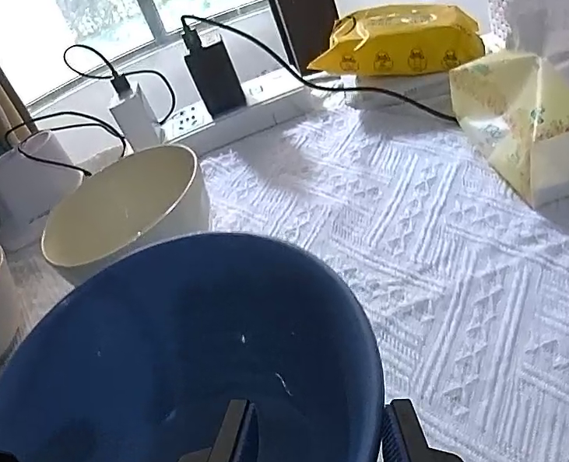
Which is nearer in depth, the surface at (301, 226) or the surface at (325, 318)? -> The surface at (325, 318)
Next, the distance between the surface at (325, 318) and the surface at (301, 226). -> 15.9 cm
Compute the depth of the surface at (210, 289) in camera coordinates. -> 19.9 cm
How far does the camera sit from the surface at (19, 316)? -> 32.8 cm
